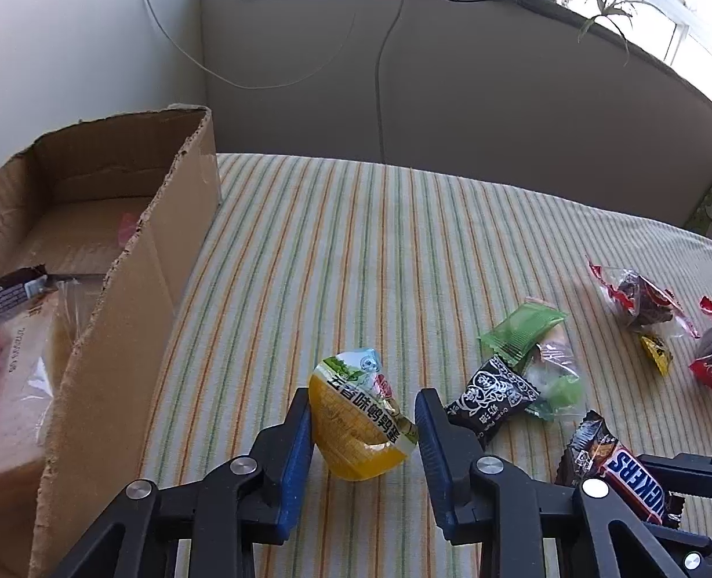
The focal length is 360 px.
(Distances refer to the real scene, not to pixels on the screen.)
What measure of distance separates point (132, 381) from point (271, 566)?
3.14 inches

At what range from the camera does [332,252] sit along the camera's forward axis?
0.628 ft

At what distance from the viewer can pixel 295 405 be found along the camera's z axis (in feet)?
0.34

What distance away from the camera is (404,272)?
0.18 m

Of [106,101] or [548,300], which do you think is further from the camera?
[106,101]

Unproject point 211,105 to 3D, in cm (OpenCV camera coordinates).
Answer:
(-25.0, -32.0, 52.5)

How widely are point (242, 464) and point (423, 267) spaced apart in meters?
0.14

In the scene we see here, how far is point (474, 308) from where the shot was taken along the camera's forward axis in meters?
0.17

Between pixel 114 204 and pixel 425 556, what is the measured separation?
0.27 metres

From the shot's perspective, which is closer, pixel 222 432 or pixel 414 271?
pixel 222 432

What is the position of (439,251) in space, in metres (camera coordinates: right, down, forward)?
(0.047, -0.022, 0.199)

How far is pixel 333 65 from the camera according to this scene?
1.560ft

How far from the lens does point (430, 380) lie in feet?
0.48

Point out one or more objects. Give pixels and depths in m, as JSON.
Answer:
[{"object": "striped tablecloth", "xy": [374, 247], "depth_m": 0.196}, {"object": "yellow jelly cup", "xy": [359, 426], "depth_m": 0.101}, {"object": "cardboard box", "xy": [142, 293], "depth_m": 0.111}]

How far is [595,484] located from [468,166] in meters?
0.62

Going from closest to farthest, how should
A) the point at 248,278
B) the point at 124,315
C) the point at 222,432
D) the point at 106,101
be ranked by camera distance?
1. the point at 124,315
2. the point at 222,432
3. the point at 248,278
4. the point at 106,101

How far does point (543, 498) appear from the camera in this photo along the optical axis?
6.3cm

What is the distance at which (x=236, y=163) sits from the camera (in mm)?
241
